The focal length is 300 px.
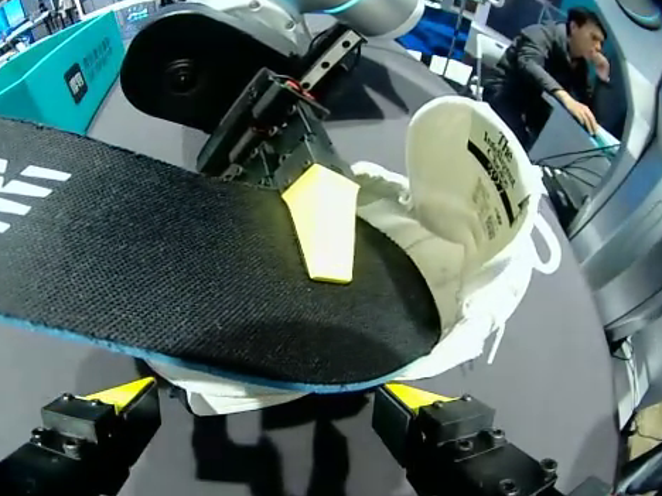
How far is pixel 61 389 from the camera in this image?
135mm

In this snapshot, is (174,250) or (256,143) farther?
(256,143)

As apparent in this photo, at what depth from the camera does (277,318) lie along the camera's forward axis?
0.077 meters

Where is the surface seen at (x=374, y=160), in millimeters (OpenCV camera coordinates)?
(47, -92, 305)

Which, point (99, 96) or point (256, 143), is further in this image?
point (99, 96)

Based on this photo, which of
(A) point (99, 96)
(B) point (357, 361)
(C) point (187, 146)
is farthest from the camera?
(A) point (99, 96)

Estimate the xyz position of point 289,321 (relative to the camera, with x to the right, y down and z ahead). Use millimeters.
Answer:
(-11, 20, 80)

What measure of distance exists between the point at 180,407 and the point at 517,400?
0.840 ft

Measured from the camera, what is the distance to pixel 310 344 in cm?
8.0

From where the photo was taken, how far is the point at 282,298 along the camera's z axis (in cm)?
8.3

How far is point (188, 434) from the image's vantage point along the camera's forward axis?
0.145 meters

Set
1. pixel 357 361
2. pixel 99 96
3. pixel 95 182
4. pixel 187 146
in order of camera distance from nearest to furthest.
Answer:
pixel 95 182 < pixel 357 361 < pixel 187 146 < pixel 99 96

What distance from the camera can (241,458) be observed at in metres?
0.144

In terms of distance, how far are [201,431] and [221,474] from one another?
0.031 metres

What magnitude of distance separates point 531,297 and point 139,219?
0.310 metres

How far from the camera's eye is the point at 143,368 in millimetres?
162

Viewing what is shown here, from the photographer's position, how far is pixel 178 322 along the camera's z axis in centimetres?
5.6

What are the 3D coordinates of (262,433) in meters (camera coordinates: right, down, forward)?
(-0.039, 0.114, 0.156)

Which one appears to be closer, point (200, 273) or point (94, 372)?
point (200, 273)

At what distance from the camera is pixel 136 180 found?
0.217 feet

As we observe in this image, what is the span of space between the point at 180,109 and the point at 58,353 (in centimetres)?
20.5

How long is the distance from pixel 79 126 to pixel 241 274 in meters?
0.410
